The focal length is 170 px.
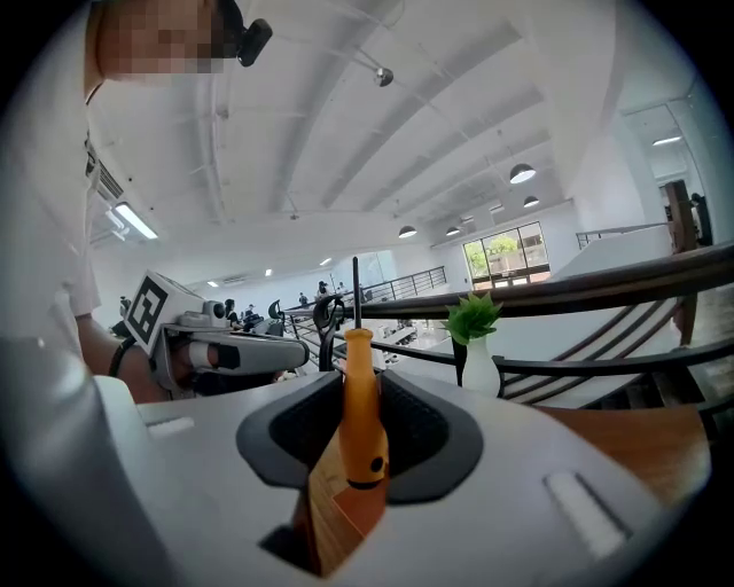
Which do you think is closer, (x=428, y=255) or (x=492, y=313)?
(x=492, y=313)

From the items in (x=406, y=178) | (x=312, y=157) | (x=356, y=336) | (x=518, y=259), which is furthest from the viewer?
(x=518, y=259)

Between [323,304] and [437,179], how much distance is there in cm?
554.5

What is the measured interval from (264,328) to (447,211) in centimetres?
725.2

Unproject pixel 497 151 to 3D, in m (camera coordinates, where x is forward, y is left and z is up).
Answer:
(3.166, -3.515, 3.596)

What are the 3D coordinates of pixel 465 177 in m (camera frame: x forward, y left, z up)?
(4.203, -3.015, 3.309)

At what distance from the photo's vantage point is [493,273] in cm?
623.8

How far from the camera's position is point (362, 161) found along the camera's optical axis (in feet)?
10.766

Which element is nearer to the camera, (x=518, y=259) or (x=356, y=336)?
(x=356, y=336)

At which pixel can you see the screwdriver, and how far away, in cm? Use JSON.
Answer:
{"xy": [361, 413], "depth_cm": 9.3}

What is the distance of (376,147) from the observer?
2926mm

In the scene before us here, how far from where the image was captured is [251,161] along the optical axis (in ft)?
7.657

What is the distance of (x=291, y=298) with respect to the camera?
17.126 ft

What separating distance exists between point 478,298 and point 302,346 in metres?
0.380

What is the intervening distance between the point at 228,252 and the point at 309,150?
301.6 cm

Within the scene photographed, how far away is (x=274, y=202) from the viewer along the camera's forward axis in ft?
12.581

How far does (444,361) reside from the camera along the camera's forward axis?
0.582 meters

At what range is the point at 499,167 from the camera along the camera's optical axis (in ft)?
11.865
